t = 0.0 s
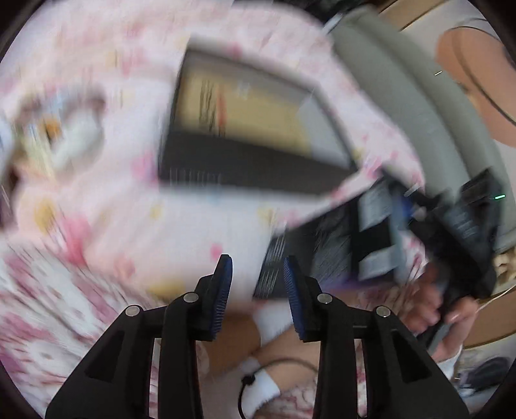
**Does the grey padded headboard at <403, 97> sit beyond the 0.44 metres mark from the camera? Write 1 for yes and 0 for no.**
1

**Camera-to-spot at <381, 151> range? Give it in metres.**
Around 0.448 metres

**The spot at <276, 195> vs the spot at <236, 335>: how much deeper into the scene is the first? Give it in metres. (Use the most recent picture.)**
Around 0.110 metres

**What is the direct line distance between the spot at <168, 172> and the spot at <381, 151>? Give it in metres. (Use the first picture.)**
Around 0.517 metres

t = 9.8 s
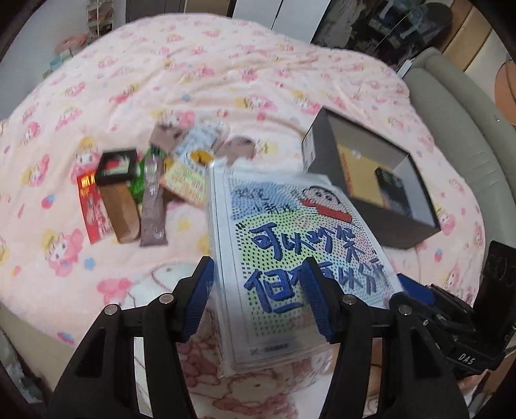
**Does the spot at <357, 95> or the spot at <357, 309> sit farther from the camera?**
The spot at <357, 95>

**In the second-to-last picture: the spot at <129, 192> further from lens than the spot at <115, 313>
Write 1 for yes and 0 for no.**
1

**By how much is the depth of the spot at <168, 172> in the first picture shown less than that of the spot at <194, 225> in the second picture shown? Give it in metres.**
0.037 metres

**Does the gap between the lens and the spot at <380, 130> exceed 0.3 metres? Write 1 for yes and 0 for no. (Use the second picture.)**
1

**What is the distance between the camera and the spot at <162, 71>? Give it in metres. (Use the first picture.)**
Around 0.291 metres

